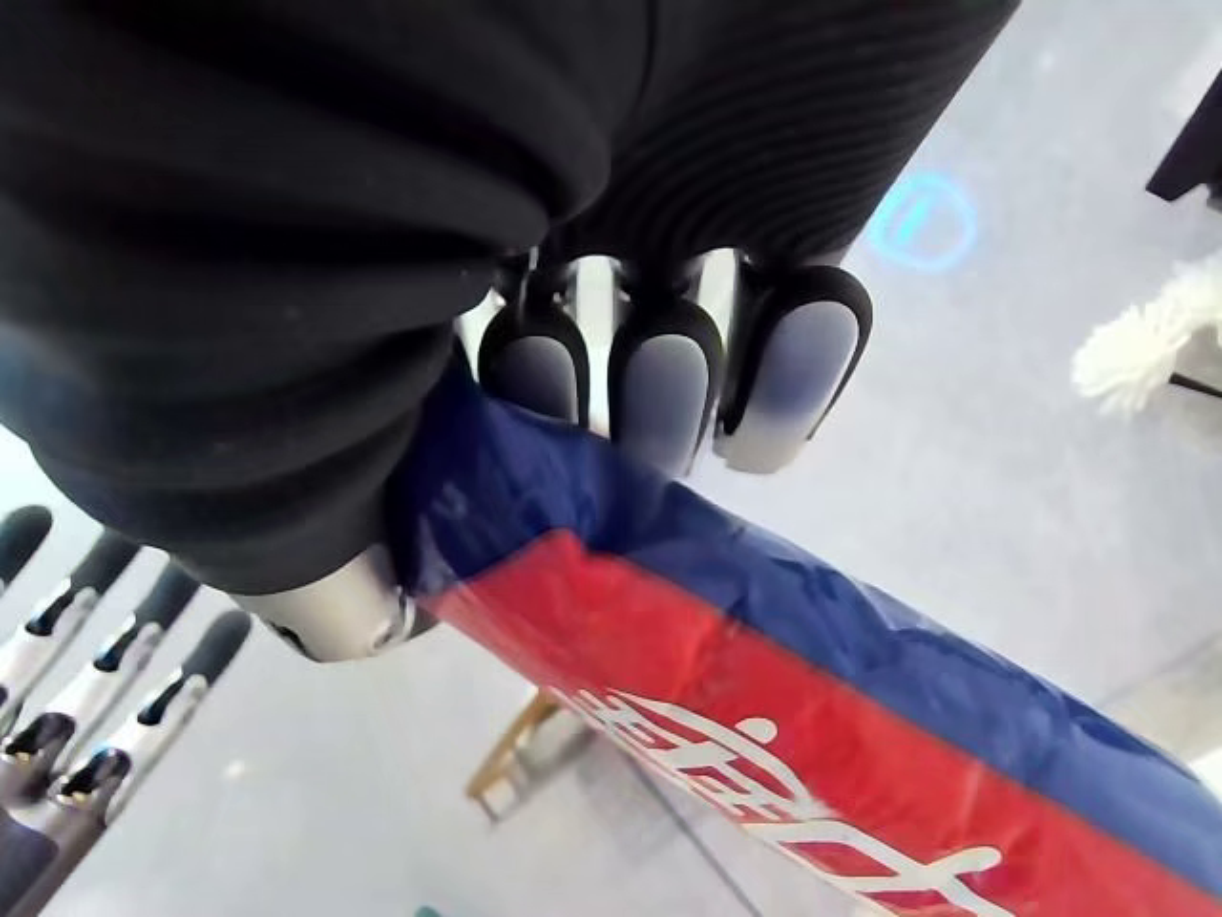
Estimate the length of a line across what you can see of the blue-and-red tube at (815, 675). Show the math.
True size ≈ 4.0 cm
Edges: (735, 823), (864, 586)
Size in the image = √((864 - 735)² + (823 - 586)²) = 270 px
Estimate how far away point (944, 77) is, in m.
0.061
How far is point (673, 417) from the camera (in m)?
0.096
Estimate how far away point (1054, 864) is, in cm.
6.7
